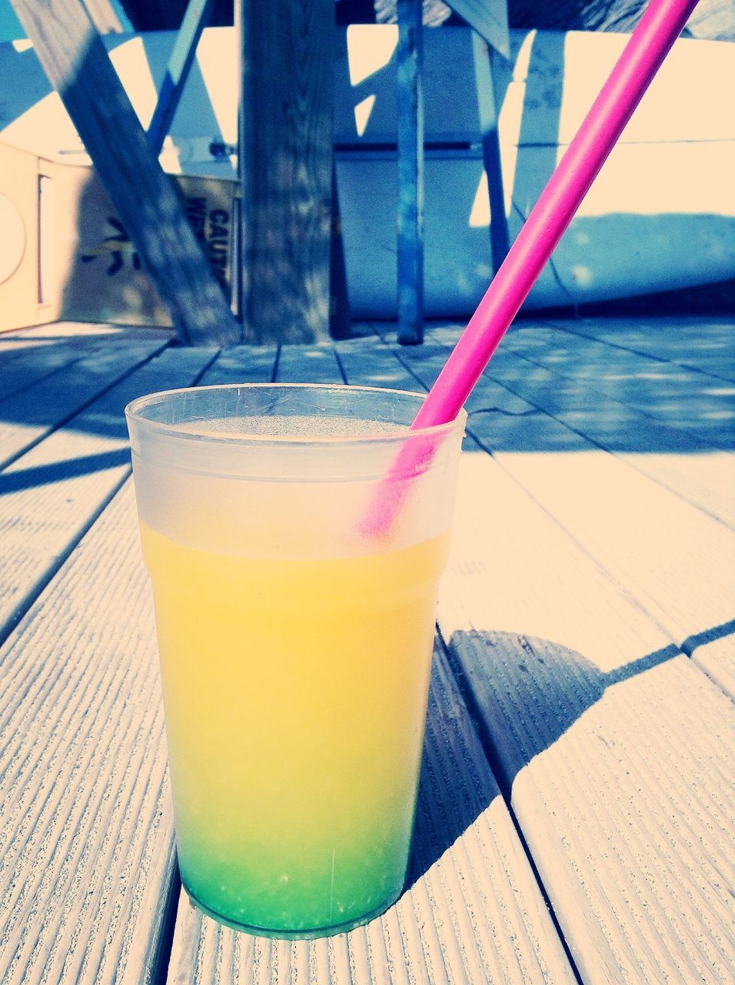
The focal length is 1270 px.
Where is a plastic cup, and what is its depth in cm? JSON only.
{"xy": [291, 640], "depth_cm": 30.6}
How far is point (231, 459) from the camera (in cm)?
30.3
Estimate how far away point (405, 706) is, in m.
0.31
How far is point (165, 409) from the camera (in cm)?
31.9
